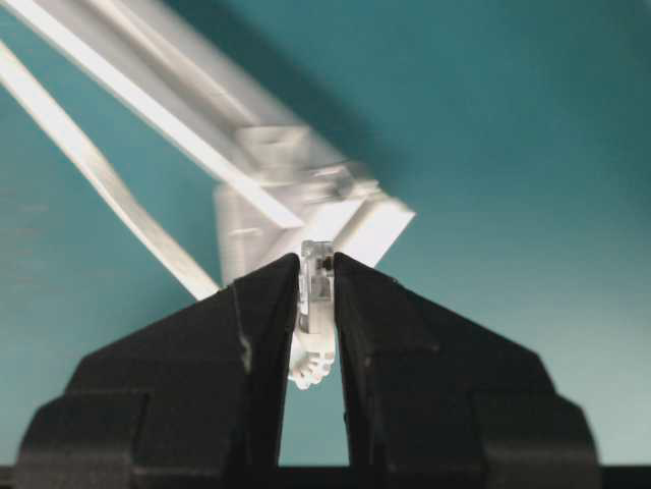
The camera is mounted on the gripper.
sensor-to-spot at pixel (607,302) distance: 0.28 m.
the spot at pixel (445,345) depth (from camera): 0.09 m.
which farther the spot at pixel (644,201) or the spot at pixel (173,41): The spot at pixel (644,201).
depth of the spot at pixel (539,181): 0.27 m.
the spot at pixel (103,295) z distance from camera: 0.25 m.
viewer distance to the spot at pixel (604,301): 0.28 m.
